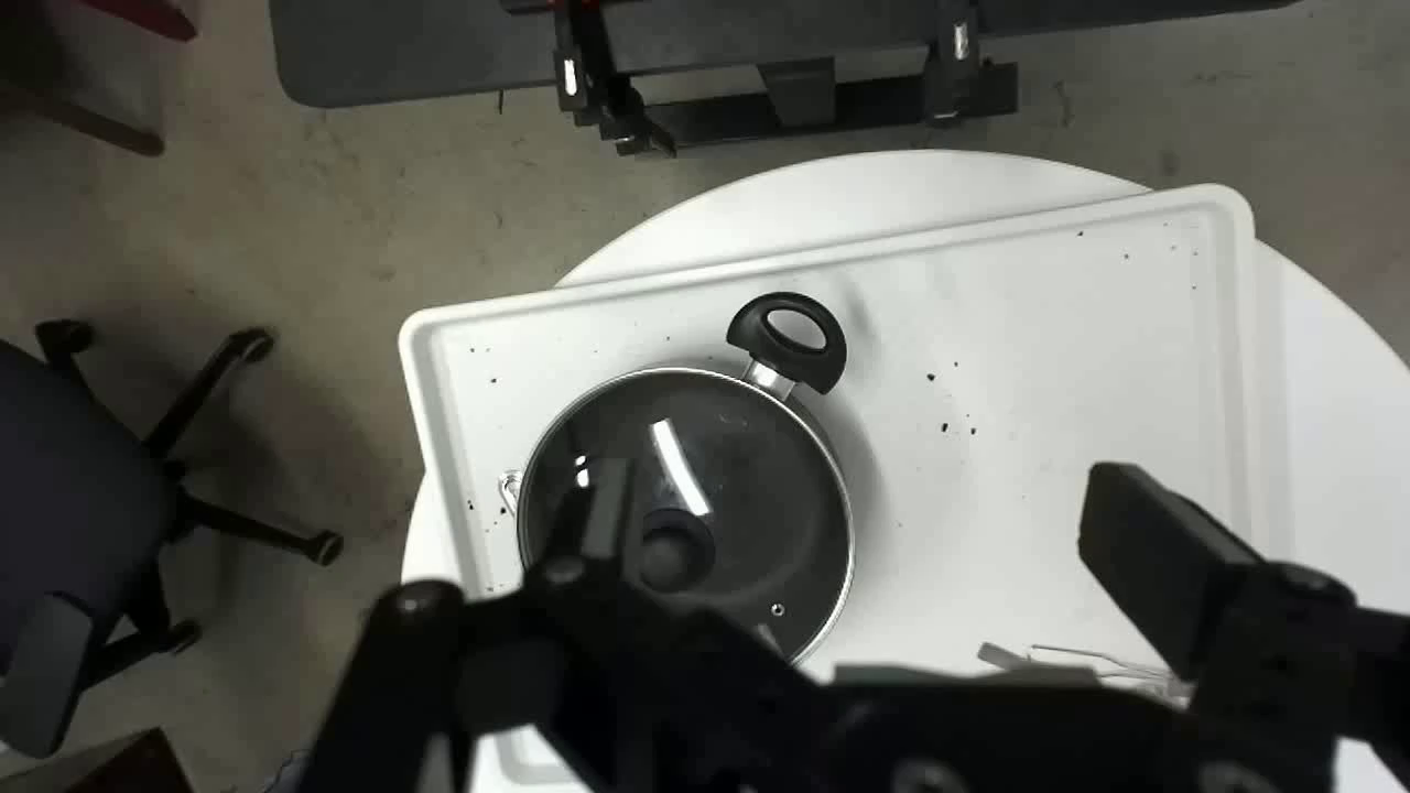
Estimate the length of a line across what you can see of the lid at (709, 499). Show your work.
Real size ≈ 25.1 cm
Edge pixels: (542, 440), (850, 549)
Size in the image = √((850 − 542)² + (549 − 440)²) = 327 px
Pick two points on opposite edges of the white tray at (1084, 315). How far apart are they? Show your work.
Real size ≈ 35.6 cm
Edge pixels: (828, 247), (894, 663)
Size in the image = √((894 − 828)² + (663 − 247)²) = 421 px
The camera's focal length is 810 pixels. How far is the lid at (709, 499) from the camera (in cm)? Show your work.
Distance = focal length × real size ÷ size in the image = 810 × 25.1 ÷ 327 = 62.2 cm
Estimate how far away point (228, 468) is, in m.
1.760
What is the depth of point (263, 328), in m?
1.668
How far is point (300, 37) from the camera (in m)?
0.504
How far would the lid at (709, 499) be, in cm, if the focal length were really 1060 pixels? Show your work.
Distance = focal length × real size ÷ size in the image = 1060 × 25.1 ÷ 327 = 81.4 cm
